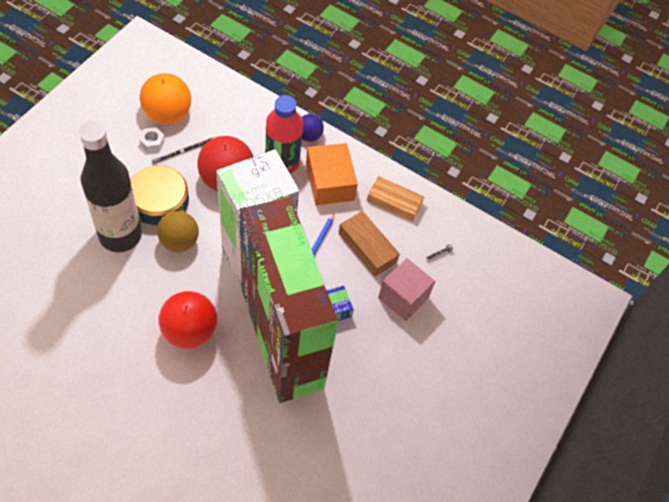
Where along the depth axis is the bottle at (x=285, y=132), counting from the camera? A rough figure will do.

1147 millimeters from the camera.

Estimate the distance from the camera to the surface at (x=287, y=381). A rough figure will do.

992 millimeters from the camera.

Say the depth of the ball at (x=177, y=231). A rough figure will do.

Depth: 1105 millimeters.

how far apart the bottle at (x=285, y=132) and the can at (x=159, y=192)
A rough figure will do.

Looks like 195 millimeters.

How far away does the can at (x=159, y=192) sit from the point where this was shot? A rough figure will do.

1154 millimeters or so.

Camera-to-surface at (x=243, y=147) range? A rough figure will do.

I'd say 1163 millimeters.

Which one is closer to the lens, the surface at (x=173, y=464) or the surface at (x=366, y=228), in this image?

It's the surface at (x=173, y=464).

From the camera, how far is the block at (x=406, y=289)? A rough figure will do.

Approximately 1091 millimeters.

